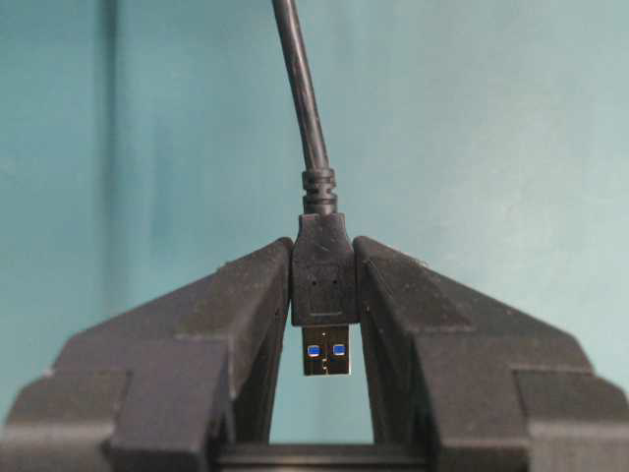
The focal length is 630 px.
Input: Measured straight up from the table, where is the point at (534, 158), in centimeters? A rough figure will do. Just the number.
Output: 0
